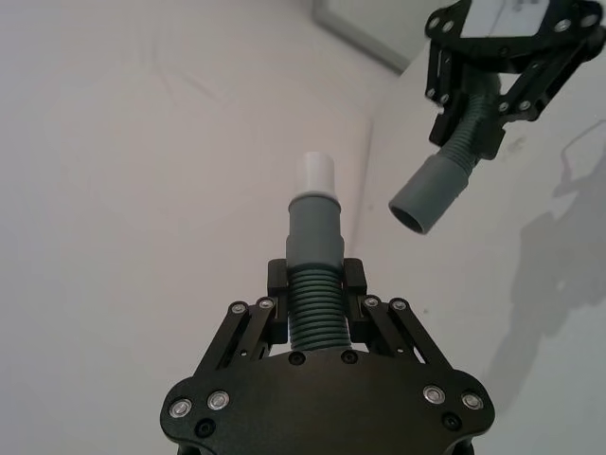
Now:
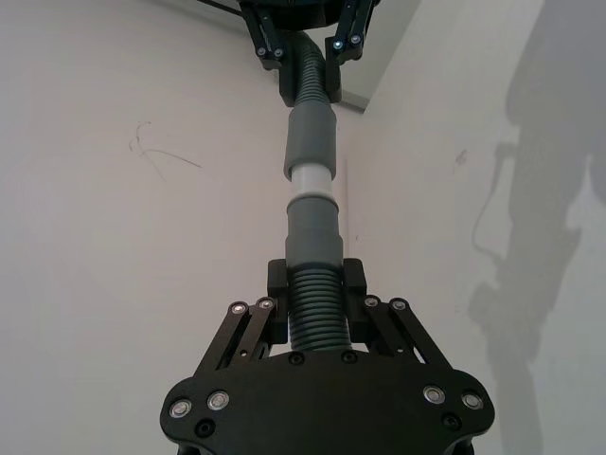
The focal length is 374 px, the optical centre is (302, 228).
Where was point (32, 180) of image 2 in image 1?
[38, 85]
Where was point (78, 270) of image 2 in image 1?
[77, 193]
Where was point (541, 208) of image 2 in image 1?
out of view
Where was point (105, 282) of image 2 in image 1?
[105, 211]
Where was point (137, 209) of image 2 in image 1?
[149, 138]
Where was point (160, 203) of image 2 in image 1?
[174, 135]
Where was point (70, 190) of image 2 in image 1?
[79, 103]
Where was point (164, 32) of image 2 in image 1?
out of view
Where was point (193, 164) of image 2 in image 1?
[215, 98]
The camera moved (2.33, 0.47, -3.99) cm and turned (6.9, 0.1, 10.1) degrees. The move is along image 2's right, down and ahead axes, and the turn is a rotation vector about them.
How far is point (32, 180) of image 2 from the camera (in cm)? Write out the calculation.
In image 1: (38, 85)
Lens distortion: small
With the camera's turn undone = (38, 85) rotated by (-6.9, -0.1, -10.1) degrees = (28, 181)
Disparity in x = 28 − 32 = -4 px, too small to triangulate
Estimated depth ≈ 56.3 cm
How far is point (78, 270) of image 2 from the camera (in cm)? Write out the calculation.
In image 1: (77, 193)
Lens distortion: small
With the camera's turn undone = (77, 193) rotated by (-6.9, -0.1, -10.1) degrees = (77, 278)
Disparity in y = 278 − 270 = 8 px, too small to triangulate
Estimated depth ≈ 51.1 cm
